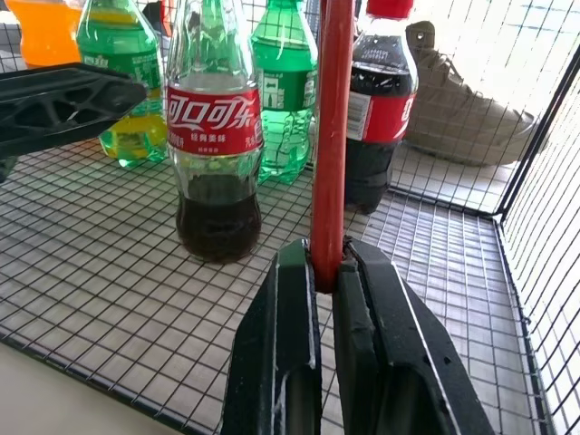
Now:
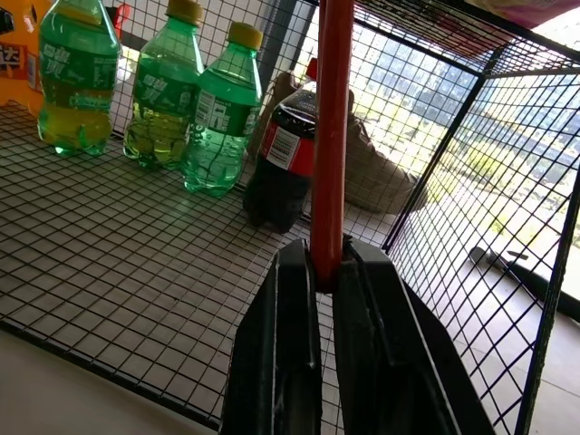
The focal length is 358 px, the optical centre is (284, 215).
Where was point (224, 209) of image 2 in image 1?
[297, 196]
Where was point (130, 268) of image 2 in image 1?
[197, 285]
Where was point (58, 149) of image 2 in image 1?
[122, 162]
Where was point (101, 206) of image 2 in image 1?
[167, 216]
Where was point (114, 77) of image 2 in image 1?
[158, 74]
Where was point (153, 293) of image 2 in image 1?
[223, 312]
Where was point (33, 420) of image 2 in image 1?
out of view
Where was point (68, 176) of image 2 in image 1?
[133, 189]
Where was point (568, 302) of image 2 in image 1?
out of view
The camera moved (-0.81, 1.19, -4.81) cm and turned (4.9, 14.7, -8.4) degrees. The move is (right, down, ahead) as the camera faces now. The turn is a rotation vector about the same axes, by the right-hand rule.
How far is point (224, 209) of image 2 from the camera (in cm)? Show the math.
In image 1: (297, 196)
Lens distortion: small
Without the rotation = (297, 196) rotated by (-4.9, -14.7, 8.4) degrees = (205, 222)
Disparity in x = 205 - 224 = -19 px
Pixels from centre = 205 - 284 = -79 px
Depth = (focal length * move right - pixels from centre * move ahead) / disparity = (358 * (-0.81) - (-79) * (-4.81)) / (-19) = (-289.98 - 379.99) / (-19) = -669.97 / (-19) = 35.3 cm
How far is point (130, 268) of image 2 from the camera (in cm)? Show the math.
In image 1: (197, 285)
Lens distortion: small
Without the rotation = (197, 285) rotated by (-4.9, -14.7, 8.4) degrees = (74, 304)
Disparity in x = 74 - 130 = -56 px
Pixels from centre = 74 - 284 = -210 px
Depth = (focal length * move right - pixels from centre * move ahead) / disparity = (358 * (-0.81) - (-210) * (-4.81)) / (-56) = (-289.98 - 1010.1) / (-56) = -1300.08 / (-56) = 23.2 cm
